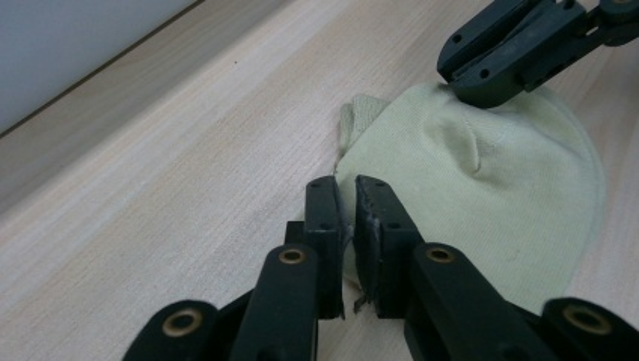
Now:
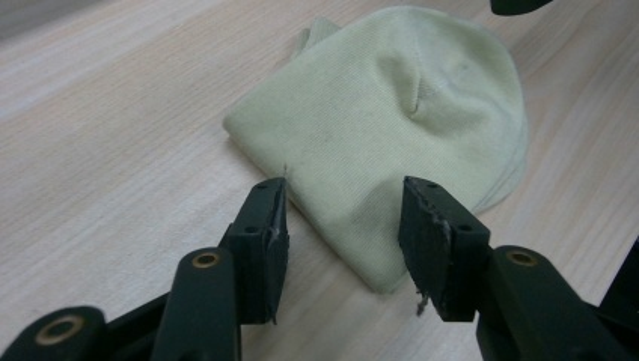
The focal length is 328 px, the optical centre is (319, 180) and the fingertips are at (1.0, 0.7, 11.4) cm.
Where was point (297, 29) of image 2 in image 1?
[336, 101]
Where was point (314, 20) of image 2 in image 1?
[353, 95]
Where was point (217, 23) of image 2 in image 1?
[257, 110]
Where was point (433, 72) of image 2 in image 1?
[487, 129]
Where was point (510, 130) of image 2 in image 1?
[584, 169]
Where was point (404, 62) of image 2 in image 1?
[454, 126]
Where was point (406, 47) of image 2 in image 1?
[450, 113]
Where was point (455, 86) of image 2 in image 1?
[515, 137]
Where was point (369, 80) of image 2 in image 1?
[423, 152]
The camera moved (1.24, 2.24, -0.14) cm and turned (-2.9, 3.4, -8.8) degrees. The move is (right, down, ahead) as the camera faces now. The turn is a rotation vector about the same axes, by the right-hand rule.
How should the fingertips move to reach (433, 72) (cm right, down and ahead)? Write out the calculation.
Match in image 1: (487, 129)
Lens distortion: small
With the camera's turn undone = (487, 129) rotated by (2.9, -3.4, 8.8) degrees = (471, 138)
Parallax in y = 138 - 72 = 66 px
Pixels from centre = 138 - 180 = -42 px
Depth = (focal length · move down - pixels from centre · move ahead) / parallax = (328 · 2.24 - (-42) · (-0.14)) / 66 = (734.72 - 5.88) / 66 = 728.84 / 66 = 11.0 cm
Right of the camera = (x - centre x) · depth / focal length = (433 - 319) · 11.0 / 328 = 3.8 cm
Down from the camera = (y - centre y) · depth / focal length = (72 - 180) · 11.0 / 328 = -3.6 cm
Offset = (right, down, depth) - fingertips = (3.8, -3.6, 11.0) - (1.0, 0.7, 11.4) = (2.8, -4.3, -0.4) cm
Would the fingertips close on that exact spot? no
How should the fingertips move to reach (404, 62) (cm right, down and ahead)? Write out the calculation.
Match in image 1: (454, 126)
Lens distortion: small
With the camera's turn undone = (454, 126) rotated by (2.9, -3.4, 8.8) degrees = (441, 130)
Parallax in y = 130 - 62 = 68 px
Pixels from centre = 130 - 180 = -50 px
Depth = (focal length · move down - pixels from centre · move ahead) / parallax = (328 · 2.24 - (-50) · (-0.14)) / 68 = (734.72 - 7) / 68 = 727.72 / 68 = 10.7 cm
Right of the camera = (x - centre x) · depth / focal length = (404 - 319) · 10.7 / 328 = 2.8 cm
Down from the camera = (y - centre y) · depth / focal length = (62 - 180) · 10.7 / 328 = -3.8 cm
Offset = (right, down, depth) - fingertips = (2.8, -3.8, 10.7) - (1.0, 0.7, 11.4) = (1.8, -4.5, -0.7) cm
Would the fingertips close on that exact spot? no
